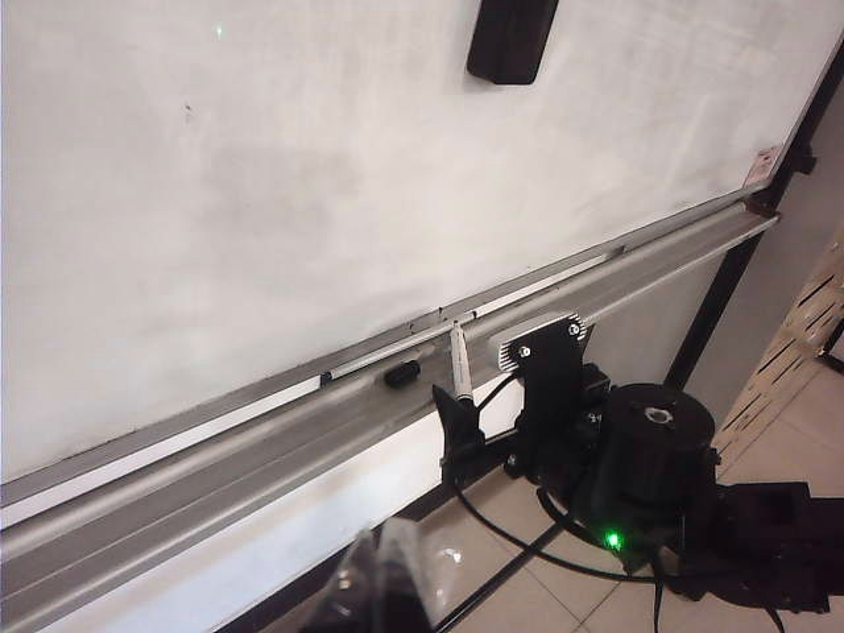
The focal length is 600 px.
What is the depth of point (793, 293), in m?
1.186
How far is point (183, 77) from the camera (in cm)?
29.1
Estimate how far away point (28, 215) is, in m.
0.277
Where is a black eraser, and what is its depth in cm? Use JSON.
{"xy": [402, 375], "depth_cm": 53.3}
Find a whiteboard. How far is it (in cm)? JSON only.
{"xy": [251, 183], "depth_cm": 35.1}
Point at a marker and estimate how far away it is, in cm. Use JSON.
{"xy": [458, 339], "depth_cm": 56.5}
